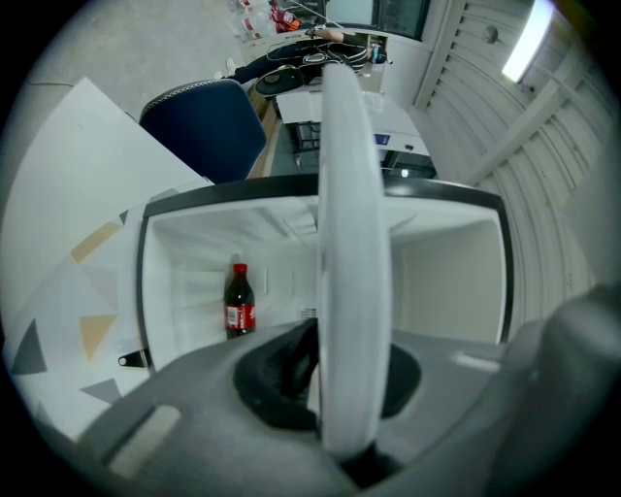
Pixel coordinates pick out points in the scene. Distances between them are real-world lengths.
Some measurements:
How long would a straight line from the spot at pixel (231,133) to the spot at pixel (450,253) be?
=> 70.7 centimetres.
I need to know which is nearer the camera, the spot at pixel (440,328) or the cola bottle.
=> The spot at pixel (440,328).
